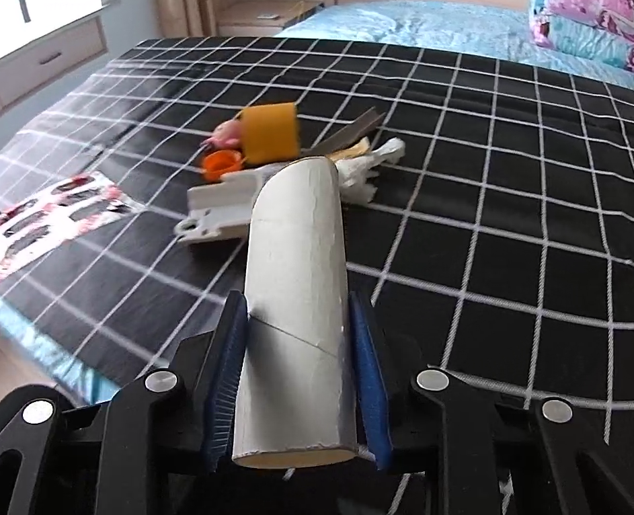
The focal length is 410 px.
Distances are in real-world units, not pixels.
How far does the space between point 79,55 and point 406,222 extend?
5.477 feet

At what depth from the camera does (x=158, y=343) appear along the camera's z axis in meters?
0.22

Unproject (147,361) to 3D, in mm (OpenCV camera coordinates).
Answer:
(-92, 59, 209)

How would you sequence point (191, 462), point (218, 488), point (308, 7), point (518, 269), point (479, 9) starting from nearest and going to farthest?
point (191, 462) → point (218, 488) → point (518, 269) → point (479, 9) → point (308, 7)

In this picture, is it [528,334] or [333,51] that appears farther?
[333,51]

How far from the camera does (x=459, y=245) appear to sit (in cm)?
24.9

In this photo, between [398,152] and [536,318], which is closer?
[536,318]

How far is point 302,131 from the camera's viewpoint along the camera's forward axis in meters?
0.35

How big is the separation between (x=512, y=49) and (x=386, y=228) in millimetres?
1264

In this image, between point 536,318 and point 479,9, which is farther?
point 479,9

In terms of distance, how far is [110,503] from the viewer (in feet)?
0.15

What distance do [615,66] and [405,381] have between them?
1.61m

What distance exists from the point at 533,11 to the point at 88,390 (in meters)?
1.87

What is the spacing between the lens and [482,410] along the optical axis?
0.07 metres

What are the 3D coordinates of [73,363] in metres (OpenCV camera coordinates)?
(-0.141, 0.066, 0.207)

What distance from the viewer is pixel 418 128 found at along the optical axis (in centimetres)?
33.9

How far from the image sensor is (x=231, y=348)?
9.3 centimetres

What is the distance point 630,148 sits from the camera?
0.967ft

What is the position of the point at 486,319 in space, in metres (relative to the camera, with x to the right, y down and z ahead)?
(0.092, 0.036, 0.211)

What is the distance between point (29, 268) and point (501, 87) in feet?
1.55

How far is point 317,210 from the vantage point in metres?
0.13

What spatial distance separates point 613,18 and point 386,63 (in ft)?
4.02

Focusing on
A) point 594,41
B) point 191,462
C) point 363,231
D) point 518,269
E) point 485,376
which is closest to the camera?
point 191,462
